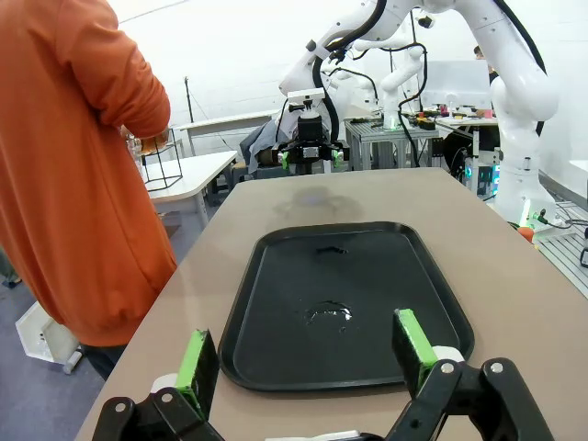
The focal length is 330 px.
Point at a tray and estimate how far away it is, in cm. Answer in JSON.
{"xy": [309, 326], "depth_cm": 37.7}
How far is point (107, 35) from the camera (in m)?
0.318
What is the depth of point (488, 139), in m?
2.451
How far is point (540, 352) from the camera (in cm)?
28.5
